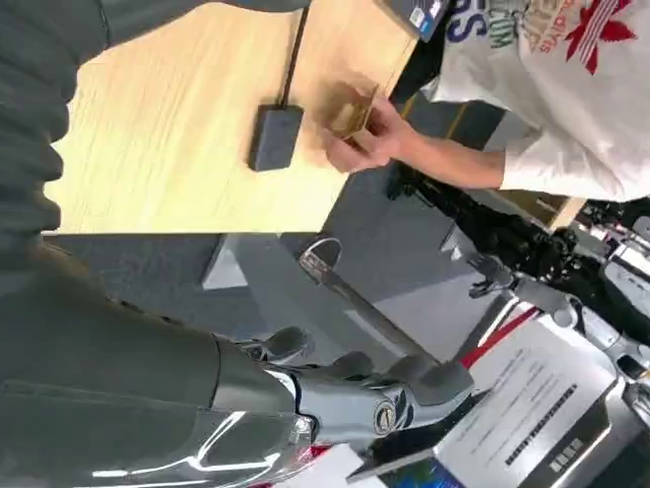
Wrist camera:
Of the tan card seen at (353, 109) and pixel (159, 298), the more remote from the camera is pixel (159, 298).
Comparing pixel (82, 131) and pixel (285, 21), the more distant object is pixel (285, 21).
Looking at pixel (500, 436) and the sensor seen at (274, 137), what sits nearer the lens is the sensor seen at (274, 137).
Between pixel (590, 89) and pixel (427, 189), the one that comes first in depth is pixel (590, 89).
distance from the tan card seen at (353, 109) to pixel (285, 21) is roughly 0.166 m
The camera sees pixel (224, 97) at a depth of 0.416 m.
